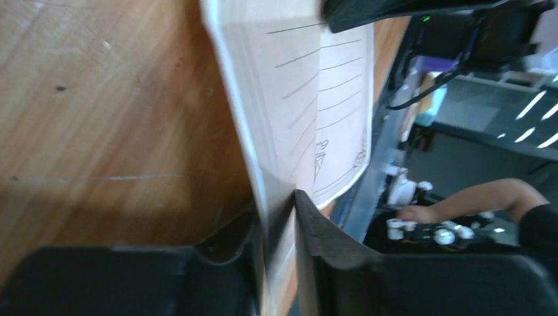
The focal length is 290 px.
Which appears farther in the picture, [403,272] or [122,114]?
[122,114]

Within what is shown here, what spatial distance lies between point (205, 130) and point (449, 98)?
480.0cm

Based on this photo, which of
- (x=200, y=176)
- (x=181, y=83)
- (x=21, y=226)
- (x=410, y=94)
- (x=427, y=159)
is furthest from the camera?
(x=427, y=159)

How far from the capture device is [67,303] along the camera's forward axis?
0.099ft

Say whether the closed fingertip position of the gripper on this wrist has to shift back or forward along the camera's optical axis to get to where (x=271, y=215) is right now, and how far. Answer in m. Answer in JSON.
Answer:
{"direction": "back", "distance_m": 0.027}

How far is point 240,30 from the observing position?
0.09 m

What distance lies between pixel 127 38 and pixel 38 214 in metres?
0.04

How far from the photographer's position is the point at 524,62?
0.34m

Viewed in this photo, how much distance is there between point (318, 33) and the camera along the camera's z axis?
0.473ft

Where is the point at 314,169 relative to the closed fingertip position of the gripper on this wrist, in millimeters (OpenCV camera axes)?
(21, -12, 32)

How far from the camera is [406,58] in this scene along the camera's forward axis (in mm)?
399

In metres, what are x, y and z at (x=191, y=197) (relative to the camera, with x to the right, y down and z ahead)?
(-0.033, 0.013, 0.103)

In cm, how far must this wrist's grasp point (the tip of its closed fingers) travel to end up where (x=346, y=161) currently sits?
9.5

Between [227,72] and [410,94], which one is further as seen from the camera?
[410,94]

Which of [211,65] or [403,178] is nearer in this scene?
[211,65]

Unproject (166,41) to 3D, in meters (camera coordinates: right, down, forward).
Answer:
(-0.031, -0.031, 0.073)

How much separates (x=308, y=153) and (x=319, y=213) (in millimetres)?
61

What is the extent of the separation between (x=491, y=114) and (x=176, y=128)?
484.2cm

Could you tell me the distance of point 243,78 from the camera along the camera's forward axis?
0.10m

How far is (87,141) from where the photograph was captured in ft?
0.21

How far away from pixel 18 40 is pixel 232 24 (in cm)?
5.5

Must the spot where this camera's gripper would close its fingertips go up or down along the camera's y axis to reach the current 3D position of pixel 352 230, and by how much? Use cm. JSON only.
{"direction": "down", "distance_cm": 10.6}

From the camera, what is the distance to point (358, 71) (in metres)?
0.21

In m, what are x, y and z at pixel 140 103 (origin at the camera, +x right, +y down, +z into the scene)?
(-0.037, -0.015, 0.073)

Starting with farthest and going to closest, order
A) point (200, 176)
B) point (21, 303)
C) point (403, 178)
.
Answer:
point (403, 178), point (200, 176), point (21, 303)

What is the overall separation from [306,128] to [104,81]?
4.21 inches

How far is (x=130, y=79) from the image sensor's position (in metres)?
0.07
